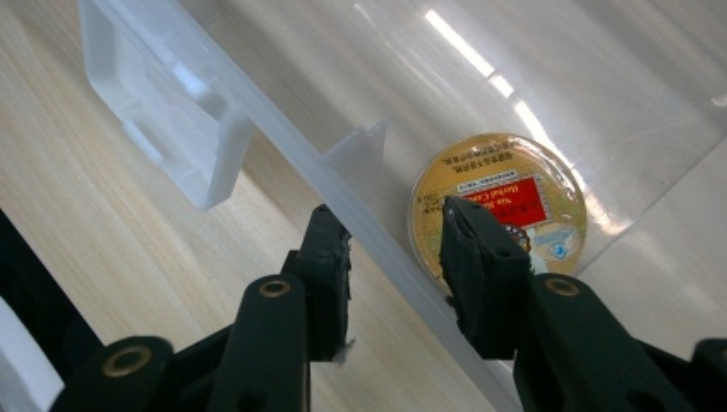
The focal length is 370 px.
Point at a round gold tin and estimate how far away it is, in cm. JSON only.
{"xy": [498, 170], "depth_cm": 14.9}
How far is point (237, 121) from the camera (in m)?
0.096
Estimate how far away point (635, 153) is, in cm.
17.5
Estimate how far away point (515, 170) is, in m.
0.149
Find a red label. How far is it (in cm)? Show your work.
Location: (511, 199)
Edges: (500, 186), (509, 223)
Apparent size = √((509 - 500)² + (223 - 186)²) = 38 px
Real size ≈ 1.5 cm
Depth = focal length · real size / apparent size = 370 · 1.5 / 38 = 14.6 cm
